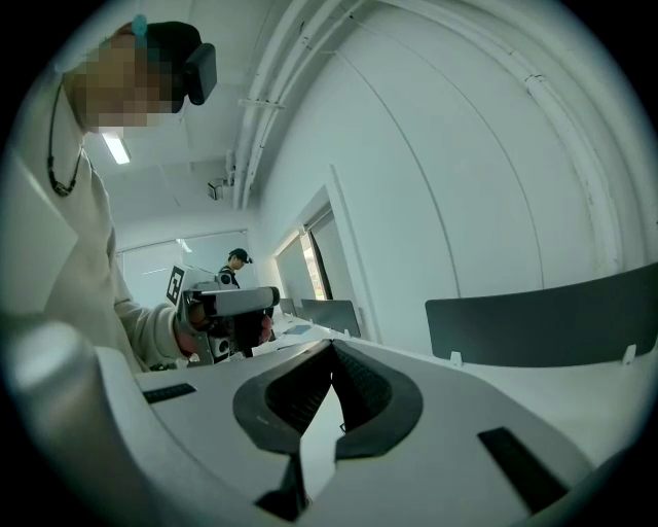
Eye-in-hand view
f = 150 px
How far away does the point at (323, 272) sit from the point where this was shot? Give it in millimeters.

~1571 millimeters

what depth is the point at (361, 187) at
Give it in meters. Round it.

~0.77 meters

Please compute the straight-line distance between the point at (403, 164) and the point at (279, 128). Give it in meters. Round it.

~1.70 meters

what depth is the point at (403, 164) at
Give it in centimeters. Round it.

~56 centimeters

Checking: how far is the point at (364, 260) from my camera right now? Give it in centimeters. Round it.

~84 centimeters

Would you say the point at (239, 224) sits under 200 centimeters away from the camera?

no

